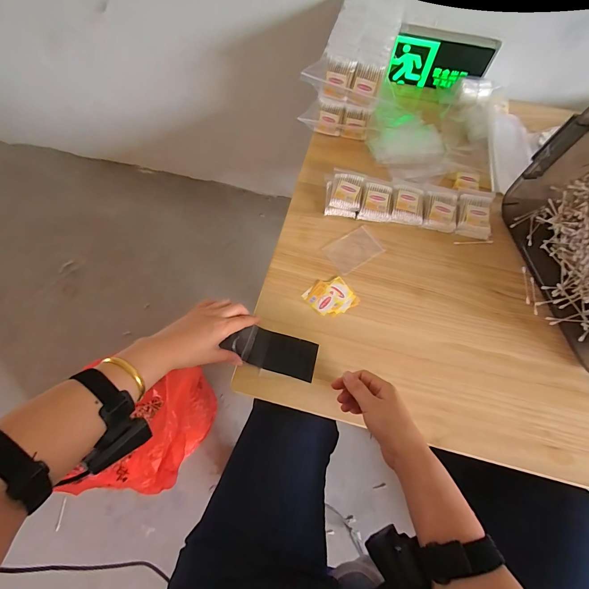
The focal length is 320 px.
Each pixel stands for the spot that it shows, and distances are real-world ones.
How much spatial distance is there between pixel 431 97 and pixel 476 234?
40.0 cm

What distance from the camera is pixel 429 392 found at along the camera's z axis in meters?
0.490

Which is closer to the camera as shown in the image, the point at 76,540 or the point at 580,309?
the point at 580,309

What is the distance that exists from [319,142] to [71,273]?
0.937 m

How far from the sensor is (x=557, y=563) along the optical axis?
439 mm

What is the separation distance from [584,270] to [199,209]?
111.1 centimetres

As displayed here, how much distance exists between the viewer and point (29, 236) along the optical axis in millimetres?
1166

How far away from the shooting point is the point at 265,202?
4.091ft

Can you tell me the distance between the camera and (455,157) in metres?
0.636

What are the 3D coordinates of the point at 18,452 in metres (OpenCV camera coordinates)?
(-0.233, 0.133, 0.271)

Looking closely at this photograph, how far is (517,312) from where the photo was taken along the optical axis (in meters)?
0.541

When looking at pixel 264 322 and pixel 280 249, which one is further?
pixel 280 249

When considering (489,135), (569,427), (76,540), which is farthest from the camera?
(76,540)

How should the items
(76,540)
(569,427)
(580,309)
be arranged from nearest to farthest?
(569,427)
(580,309)
(76,540)

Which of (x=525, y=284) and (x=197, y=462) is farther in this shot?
(x=197, y=462)

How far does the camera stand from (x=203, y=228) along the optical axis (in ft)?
3.909

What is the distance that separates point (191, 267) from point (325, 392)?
2.661 ft

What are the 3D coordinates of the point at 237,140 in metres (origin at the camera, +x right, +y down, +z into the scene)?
(-0.233, -0.636, 1.324)

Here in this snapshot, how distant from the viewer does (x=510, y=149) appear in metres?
0.682

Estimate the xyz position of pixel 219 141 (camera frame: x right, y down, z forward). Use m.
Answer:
(-0.313, -0.634, 1.336)

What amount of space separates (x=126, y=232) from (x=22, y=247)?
1.166 ft

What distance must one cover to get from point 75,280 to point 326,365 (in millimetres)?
983

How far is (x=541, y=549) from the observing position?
462 millimetres
